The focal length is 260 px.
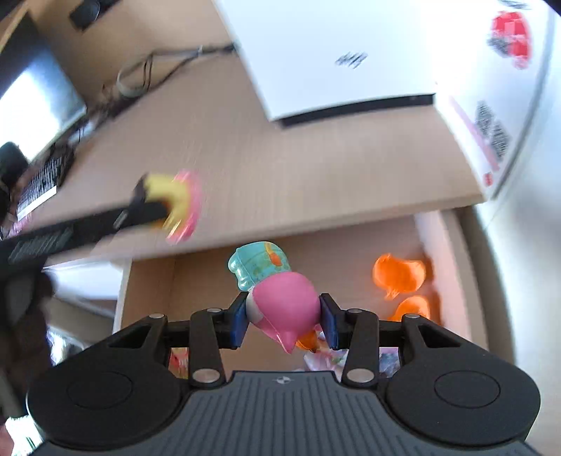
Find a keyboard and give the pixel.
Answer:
(39, 186)

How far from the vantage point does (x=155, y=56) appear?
0.557 metres

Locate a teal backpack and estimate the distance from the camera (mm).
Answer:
(260, 264), 136 mm

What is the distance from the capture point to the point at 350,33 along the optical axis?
195mm

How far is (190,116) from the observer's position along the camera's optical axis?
38.8 cm

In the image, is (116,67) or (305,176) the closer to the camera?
(305,176)

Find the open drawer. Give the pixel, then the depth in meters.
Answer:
(351,253), 0.333 meters

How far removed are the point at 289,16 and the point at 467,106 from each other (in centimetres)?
19.4

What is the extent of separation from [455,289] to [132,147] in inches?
20.99

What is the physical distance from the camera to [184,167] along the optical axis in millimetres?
318

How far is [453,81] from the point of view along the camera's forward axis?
0.640 feet

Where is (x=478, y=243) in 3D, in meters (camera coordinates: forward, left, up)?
(0.224, -0.214, -0.005)

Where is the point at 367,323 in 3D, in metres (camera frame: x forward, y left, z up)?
(0.084, -0.030, -0.029)

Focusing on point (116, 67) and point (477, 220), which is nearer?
point (477, 220)

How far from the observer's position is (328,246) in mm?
347

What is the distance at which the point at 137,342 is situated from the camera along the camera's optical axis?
0.076 meters

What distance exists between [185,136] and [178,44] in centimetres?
45.0

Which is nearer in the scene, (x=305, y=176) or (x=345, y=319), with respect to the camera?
(x=345, y=319)

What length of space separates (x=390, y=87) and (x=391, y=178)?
0.118m

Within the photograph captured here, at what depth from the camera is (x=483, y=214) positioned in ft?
0.663
